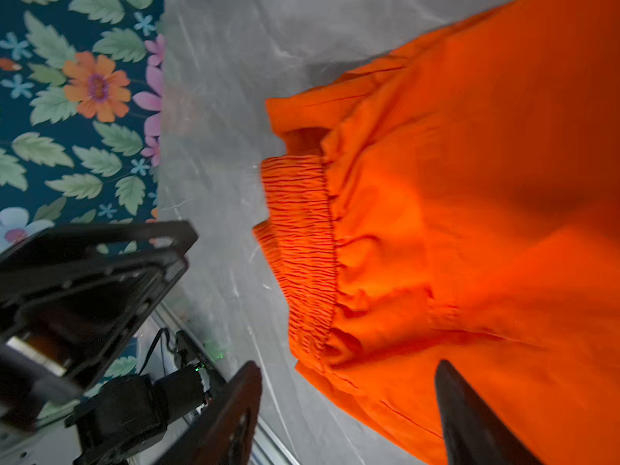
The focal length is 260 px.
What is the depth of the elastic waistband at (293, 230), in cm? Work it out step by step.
Physical size ≈ 17.3 cm
Opposite edges: (283, 155), (311, 365)
Size in the image = √((311 − 283)² + (365 − 155)²) = 212 px
Distance = focal length × physical size ÷ size in the image = 260 × 17.3 ÷ 212 = 21.2 cm
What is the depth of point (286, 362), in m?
0.319
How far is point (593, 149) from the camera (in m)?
0.131
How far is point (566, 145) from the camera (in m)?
0.135
